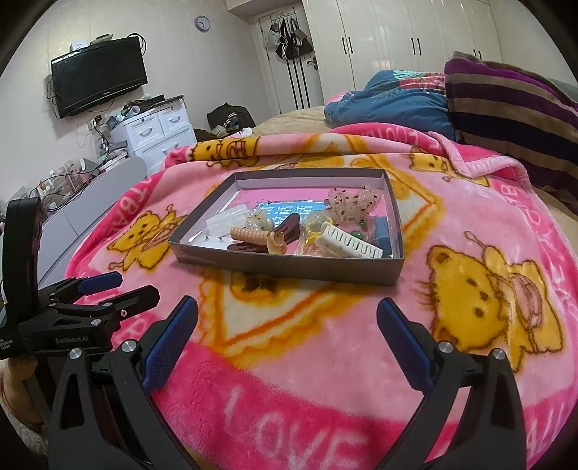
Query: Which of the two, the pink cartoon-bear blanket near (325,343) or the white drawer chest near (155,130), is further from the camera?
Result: The white drawer chest lies farther out.
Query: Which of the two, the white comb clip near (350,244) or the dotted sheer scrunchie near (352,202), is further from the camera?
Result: The dotted sheer scrunchie lies farther out.
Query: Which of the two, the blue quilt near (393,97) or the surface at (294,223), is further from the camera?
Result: The blue quilt near (393,97) lies farther out.
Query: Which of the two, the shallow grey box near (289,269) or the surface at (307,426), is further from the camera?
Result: The shallow grey box near (289,269) lies farther out.
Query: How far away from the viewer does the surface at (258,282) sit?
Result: Roughly 25.2 centimeters.
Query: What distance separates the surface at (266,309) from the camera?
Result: About 22.1 centimeters from the camera.
